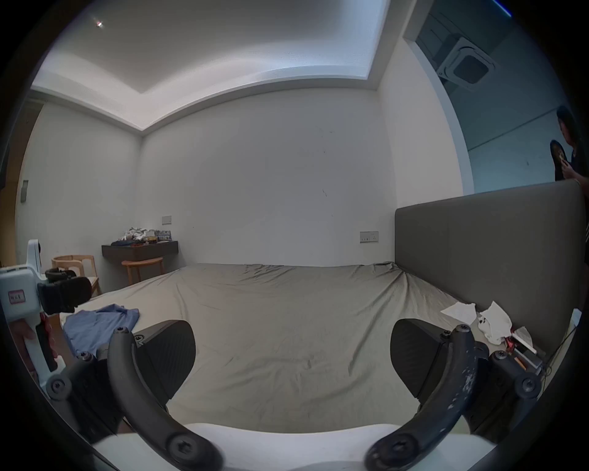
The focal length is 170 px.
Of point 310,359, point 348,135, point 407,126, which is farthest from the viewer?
point 348,135

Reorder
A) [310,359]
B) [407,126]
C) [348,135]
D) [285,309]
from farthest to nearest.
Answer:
[348,135] → [407,126] → [285,309] → [310,359]

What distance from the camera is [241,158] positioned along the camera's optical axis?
153.3cm

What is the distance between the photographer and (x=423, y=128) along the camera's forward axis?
0.830m

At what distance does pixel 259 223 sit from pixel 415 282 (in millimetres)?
1325

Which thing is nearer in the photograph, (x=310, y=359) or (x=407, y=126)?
(x=310, y=359)

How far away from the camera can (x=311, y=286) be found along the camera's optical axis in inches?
40.12

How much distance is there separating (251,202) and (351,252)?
1.007 m

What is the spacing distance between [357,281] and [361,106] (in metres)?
1.666

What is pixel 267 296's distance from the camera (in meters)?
0.867

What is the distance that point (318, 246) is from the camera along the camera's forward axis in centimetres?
150.8

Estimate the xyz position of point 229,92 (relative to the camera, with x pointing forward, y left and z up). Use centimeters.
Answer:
(137.6, 70.8, 155.2)

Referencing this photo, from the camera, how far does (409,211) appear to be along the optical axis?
1120 millimetres

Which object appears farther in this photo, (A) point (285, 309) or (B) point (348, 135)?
(B) point (348, 135)

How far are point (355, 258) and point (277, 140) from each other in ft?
4.297

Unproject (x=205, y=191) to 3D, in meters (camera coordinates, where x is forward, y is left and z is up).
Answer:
(1.590, 0.902, 0.449)

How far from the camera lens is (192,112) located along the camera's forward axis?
5.109 feet

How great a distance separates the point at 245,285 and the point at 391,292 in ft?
2.806

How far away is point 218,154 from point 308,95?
112.1 centimetres

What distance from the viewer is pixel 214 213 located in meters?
1.594

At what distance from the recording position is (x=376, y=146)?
1.394m

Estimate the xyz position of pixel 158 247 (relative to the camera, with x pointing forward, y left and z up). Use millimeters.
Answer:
(1392, 1359, -116)
